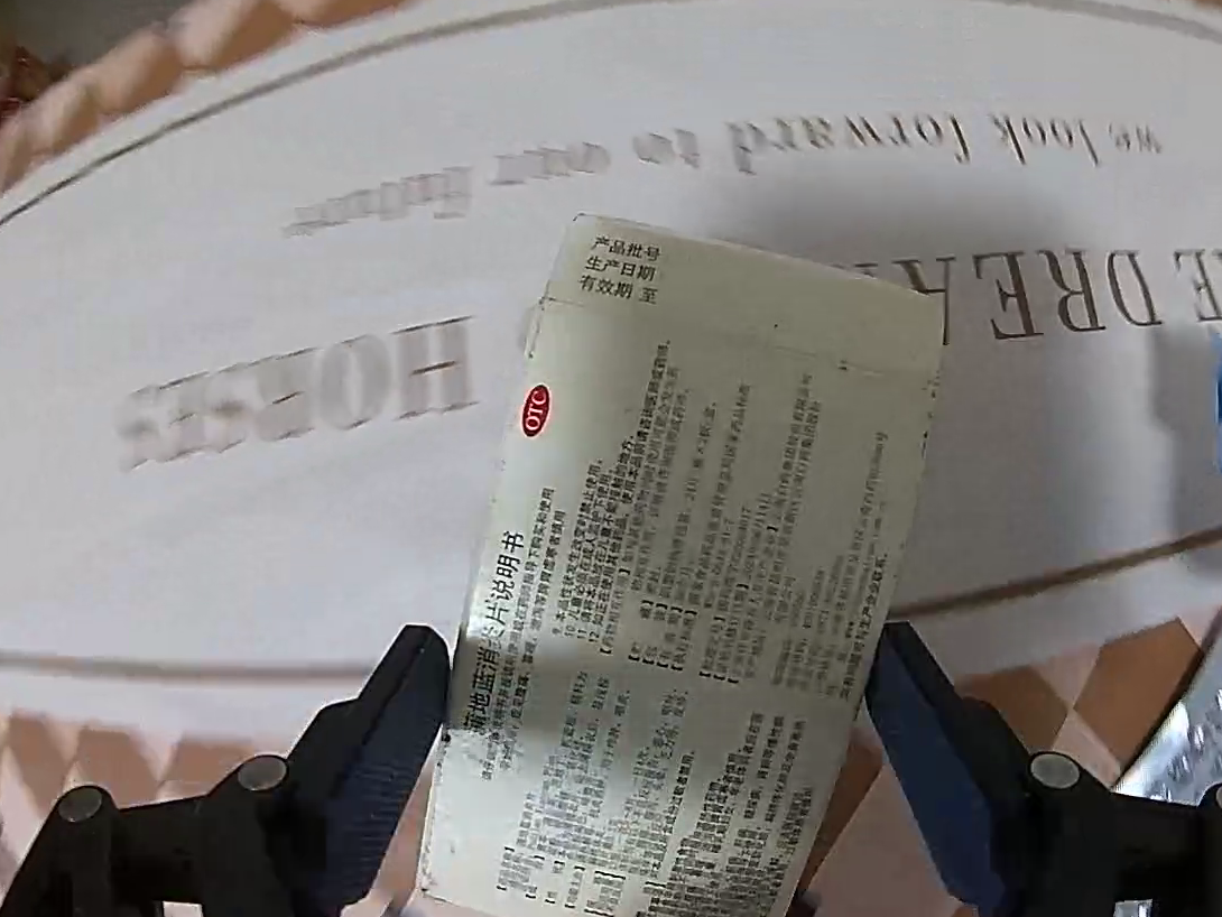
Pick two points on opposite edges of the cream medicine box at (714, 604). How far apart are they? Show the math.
Real span ≈ 7.2 cm
Edges: (479, 553), (877, 640)
Apparent span = sqrt((877 - 479)^2 + (640 - 553)^2) = 407 px
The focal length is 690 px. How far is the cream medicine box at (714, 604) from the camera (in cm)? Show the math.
Distance from the camera = focal length * real span / apparent span = 690 * 7.2 / 407 = 12.2 cm
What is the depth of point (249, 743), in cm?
17.6
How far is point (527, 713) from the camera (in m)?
0.116
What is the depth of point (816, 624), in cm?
11.5
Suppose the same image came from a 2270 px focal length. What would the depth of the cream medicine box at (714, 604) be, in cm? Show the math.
Distance from the camera = focal length * real span / apparent span = 2270 * 7.2 / 407 = 40.2 cm
